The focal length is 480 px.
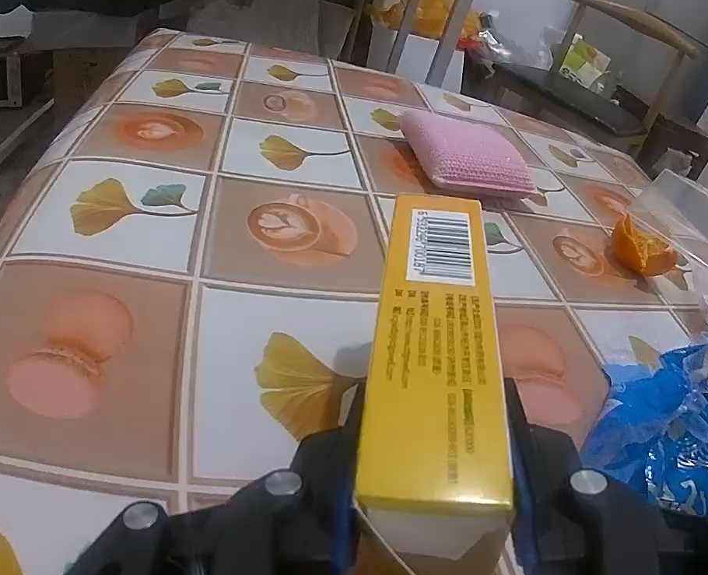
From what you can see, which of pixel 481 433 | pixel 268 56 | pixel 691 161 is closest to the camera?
pixel 481 433

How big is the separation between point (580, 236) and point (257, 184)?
236 mm

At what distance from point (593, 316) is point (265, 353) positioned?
0.617ft

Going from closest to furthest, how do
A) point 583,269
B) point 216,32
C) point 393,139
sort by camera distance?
point 583,269 < point 393,139 < point 216,32

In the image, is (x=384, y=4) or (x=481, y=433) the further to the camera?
(x=384, y=4)

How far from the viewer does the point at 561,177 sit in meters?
0.42

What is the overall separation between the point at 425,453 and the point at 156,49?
540 mm

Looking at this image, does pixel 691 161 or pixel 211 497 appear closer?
pixel 211 497

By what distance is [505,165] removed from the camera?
331mm

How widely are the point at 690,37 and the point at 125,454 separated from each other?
2225 millimetres

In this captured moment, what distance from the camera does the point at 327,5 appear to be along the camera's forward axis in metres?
1.33

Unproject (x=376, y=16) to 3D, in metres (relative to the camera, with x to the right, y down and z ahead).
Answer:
(0.050, -1.050, 1.652)

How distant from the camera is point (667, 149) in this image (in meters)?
1.25

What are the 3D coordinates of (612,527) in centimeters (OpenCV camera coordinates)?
(4.0, 4.0, 6.2)

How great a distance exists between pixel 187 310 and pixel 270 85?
12.33 inches

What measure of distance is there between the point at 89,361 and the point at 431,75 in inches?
37.41

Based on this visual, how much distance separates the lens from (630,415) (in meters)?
0.17

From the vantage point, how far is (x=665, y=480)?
5.97 inches

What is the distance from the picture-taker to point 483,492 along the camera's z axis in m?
0.08

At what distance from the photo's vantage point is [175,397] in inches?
6.22

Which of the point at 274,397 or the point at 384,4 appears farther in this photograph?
the point at 384,4

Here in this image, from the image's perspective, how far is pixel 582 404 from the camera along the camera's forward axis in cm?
19.9

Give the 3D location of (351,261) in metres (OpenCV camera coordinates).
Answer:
(-0.001, -0.013, 0.246)
